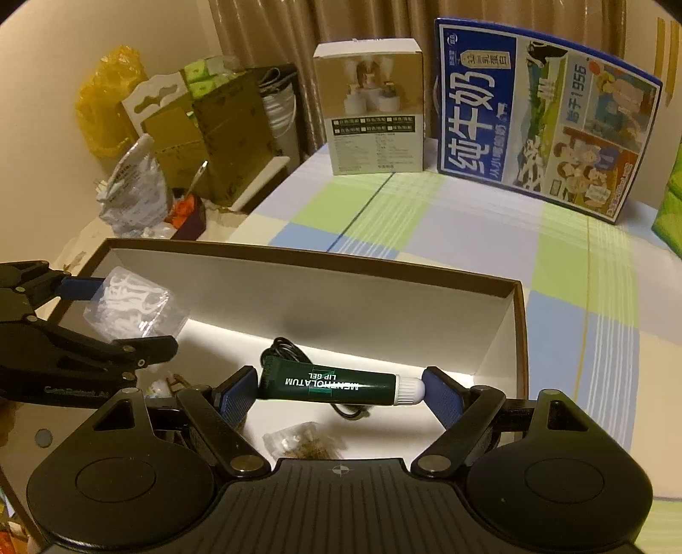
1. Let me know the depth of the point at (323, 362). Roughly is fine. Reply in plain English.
From the lens, the point at (323, 362) is about 11 inches away.
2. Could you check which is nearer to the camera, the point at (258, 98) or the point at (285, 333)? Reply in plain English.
Between the point at (258, 98) and the point at (285, 333), the one that comes first in depth is the point at (285, 333).
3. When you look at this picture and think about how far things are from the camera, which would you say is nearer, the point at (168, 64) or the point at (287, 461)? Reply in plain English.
Of the point at (168, 64) and the point at (287, 461), the lower depth value goes to the point at (287, 461).
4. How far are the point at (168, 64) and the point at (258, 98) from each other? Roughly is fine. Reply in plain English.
The straight-line distance between the point at (168, 64) and the point at (258, 98) is 27 inches.
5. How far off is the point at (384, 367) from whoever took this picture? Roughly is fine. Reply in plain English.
From the lens, the point at (384, 367) is about 10 inches away.
